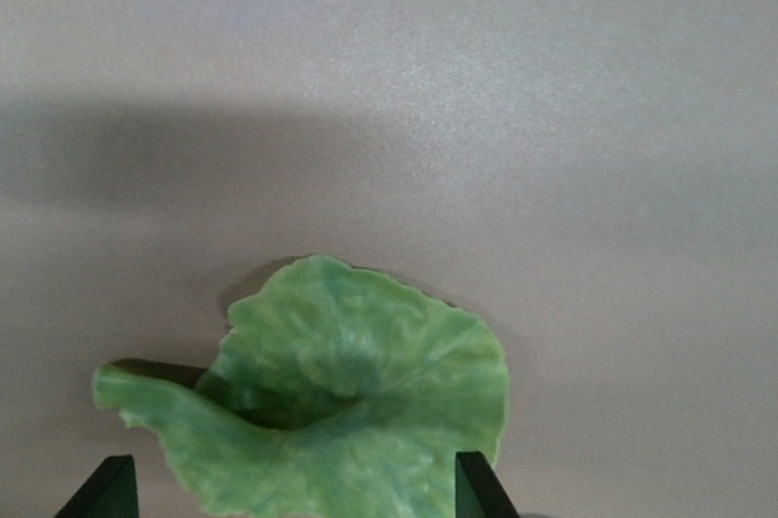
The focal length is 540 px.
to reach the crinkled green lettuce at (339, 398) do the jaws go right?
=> yep
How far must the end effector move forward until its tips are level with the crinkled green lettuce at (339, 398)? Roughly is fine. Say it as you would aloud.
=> three centimetres
